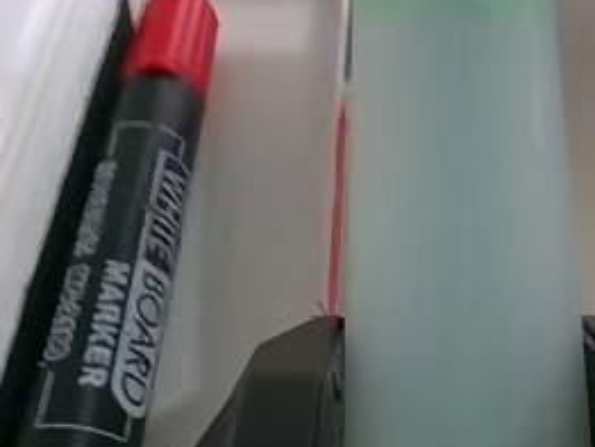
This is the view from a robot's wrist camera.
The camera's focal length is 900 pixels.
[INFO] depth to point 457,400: 9 centimeters
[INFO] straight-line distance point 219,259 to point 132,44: 5 centimeters
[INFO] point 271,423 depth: 7 centimeters
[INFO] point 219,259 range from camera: 17 centimeters
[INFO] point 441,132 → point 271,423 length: 4 centimeters
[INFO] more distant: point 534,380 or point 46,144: point 46,144
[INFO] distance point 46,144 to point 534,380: 10 centimeters
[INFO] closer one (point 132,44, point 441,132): point 441,132
